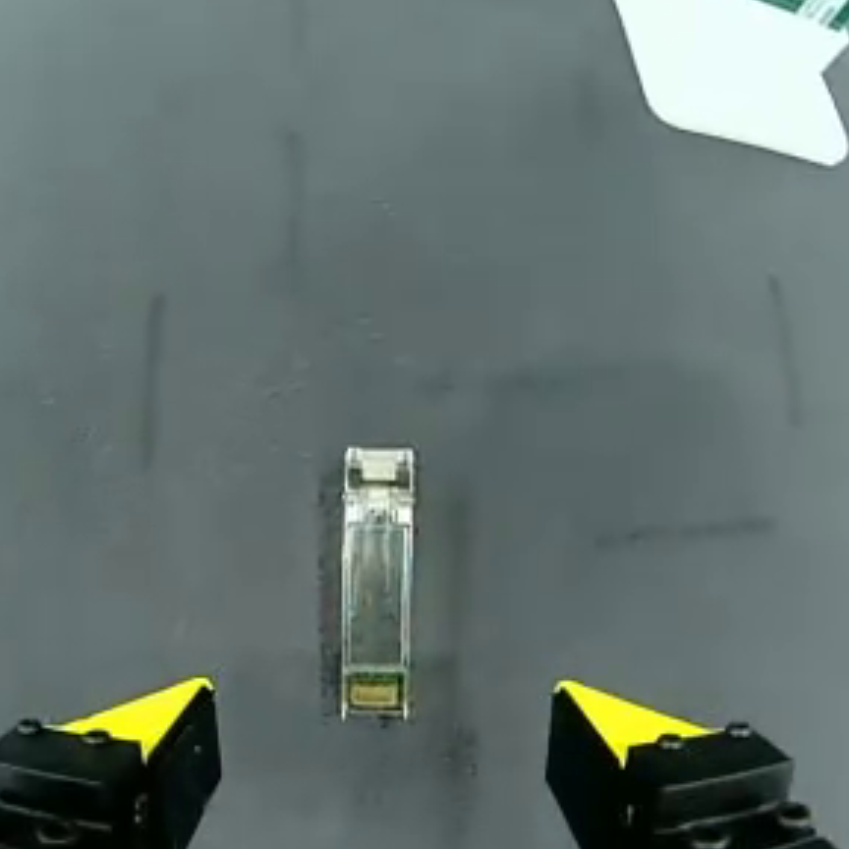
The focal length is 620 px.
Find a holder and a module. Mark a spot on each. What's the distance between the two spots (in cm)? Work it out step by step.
Holder: pixel (726, 39), depth ≈ 15.0 cm
Module: pixel (381, 585), depth ≈ 13.0 cm
Gap in the image plane ≈ 20.1 cm
Depth gap = 15.0 - 13.0 = 2.0 cm
Straight-line distance = √(gap in the image plane² + depth gap²) = √(20.1² + 2.0²) = 20.2 cm
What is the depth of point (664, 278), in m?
0.14
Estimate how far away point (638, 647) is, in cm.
13.3
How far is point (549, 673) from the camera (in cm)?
13.1
